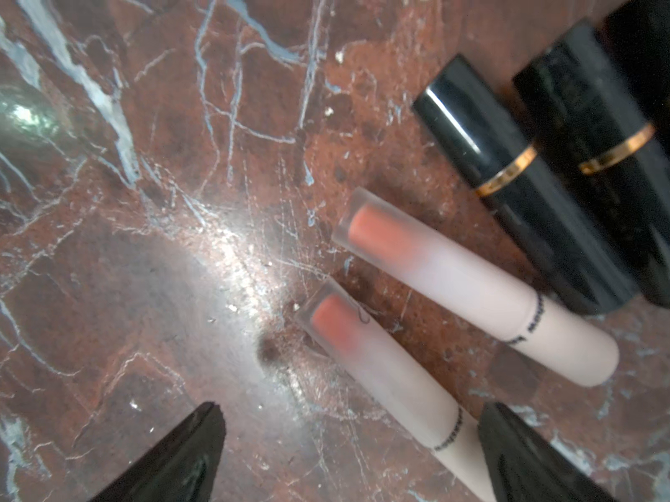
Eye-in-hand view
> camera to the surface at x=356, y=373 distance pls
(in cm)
9.8 cm
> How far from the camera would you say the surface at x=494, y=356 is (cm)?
10.2 cm
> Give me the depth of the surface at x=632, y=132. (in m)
0.065 m
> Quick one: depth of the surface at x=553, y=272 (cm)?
8.0 cm
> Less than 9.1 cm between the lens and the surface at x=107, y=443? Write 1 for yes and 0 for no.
0
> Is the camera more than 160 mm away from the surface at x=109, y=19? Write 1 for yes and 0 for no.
0
